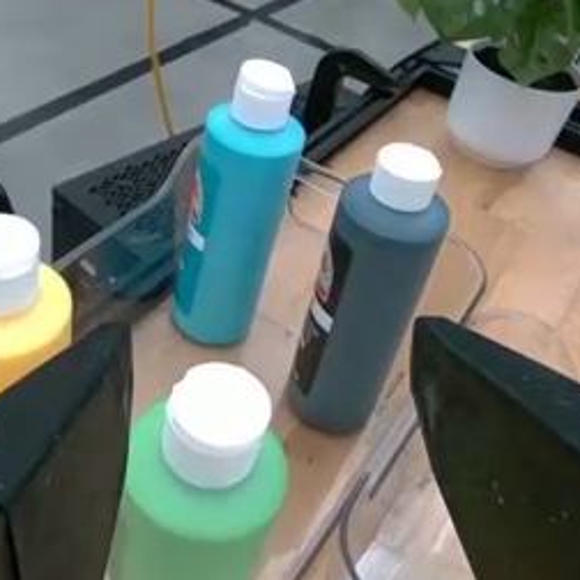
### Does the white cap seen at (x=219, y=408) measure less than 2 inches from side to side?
yes

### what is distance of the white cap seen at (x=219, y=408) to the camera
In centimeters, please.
20 centimeters

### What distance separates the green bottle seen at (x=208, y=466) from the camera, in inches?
8 inches

